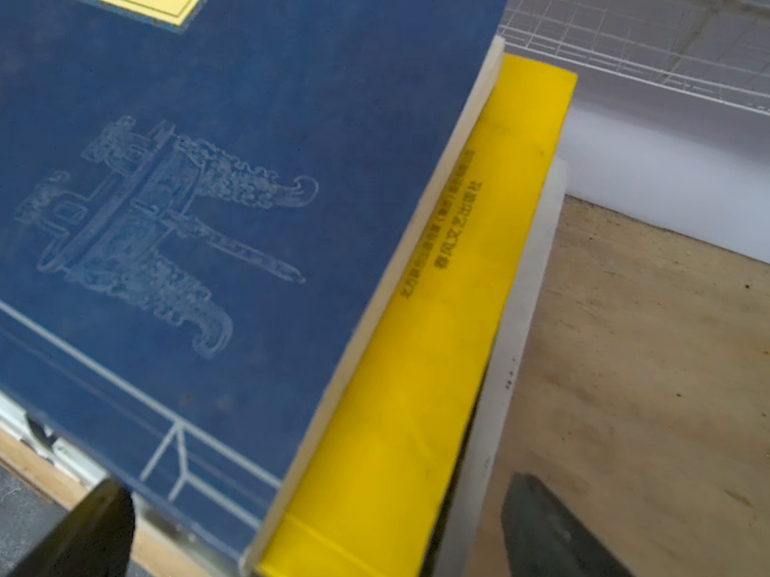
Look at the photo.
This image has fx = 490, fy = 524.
**Question:** When the navy book seen at 118,147 is spotted after the yellow book seen at 388,446 during a straight side-to-side glance across the photo, toward which side, right or left, is the glance moving?
Options: right | left
**Answer:** left

**Question:** Suppose an object were set at the exact midpoint of the navy book seen at 118,147 and the yellow book seen at 388,446. Would it show up left of the navy book seen at 118,147 in the image?
Options: no | yes
**Answer:** no

**Question:** If the picture loses rows of pixels from its top, does the yellow book seen at 388,446 outlast the navy book seen at 118,147?
Options: yes | no
**Answer:** yes

